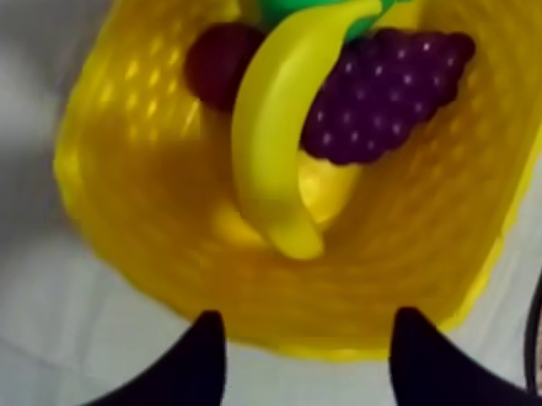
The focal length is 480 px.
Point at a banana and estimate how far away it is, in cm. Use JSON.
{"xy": [296, 57], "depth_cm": 21.1}
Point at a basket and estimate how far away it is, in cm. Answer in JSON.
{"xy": [414, 213], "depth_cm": 24.5}
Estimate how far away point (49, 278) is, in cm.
28.4
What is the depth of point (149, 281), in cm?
19.1
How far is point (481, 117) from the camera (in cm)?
23.1
